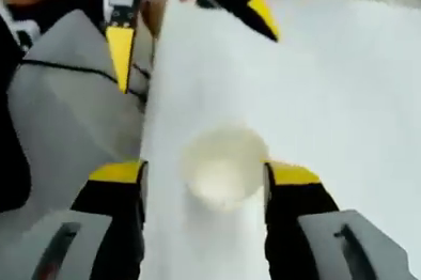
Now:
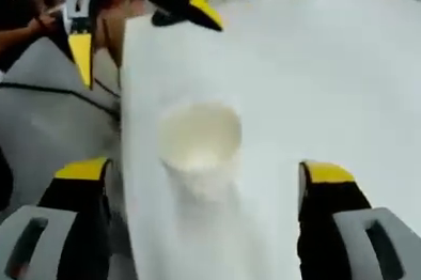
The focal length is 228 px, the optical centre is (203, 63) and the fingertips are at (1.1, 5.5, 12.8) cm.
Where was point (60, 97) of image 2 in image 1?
[87, 77]
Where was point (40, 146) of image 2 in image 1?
[60, 129]
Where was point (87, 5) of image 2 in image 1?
out of view
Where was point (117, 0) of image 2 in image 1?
out of view
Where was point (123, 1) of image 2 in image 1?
out of view
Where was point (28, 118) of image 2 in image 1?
[51, 98]
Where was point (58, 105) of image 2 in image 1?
[84, 85]
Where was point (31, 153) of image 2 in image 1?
[50, 136]
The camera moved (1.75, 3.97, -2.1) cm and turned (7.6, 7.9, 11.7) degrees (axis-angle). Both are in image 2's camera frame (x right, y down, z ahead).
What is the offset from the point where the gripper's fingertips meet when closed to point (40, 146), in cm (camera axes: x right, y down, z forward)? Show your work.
Match in image 1: (60, 129)
Lens distortion: noticeable, but triangulation still works here
Without the rotation = (60, 129) rotated by (-7.6, -7.9, -11.7) degrees = (24, 209)
Disparity in y = 209 - 146 = 63 px
Pixels from centre = 209 - 63 = 146 px
Depth = (focal length * move down - pixels from centre * move ahead) / disparity = (228 * 3.97 - 146 * (-2.1)) / 63 = (905.16 - (-306.6)) / 63 = 1211.76 / 63 = 19.2 cm
Right of the camera ≈ -18.1 cm
Down from the camera ≈ 9.2 cm
From the fingertips = (right, down, depth) - fingertips = (-18.1, 9.2, 19.2) - (1.1, 5.5, 12.8) = (-19.2, 3.7, 6.4) cm
If I closed now, would that point be between the fingertips? no
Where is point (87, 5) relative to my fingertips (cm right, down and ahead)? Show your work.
Match in image 1: out of view, so can't triangulate
Estimated depth ≈ 19.5 cm
Right of the camera ≈ -11.3 cm
Down from the camera ≈ -5.6 cm
From the fingertips = (right, down, depth) - fingertips = (-11.3, -5.6, 19.5) - (1.1, 5.5, 12.8) = (-12.4, -11.1, 6.7) cm
If I closed now, would that point be between the fingertips? no
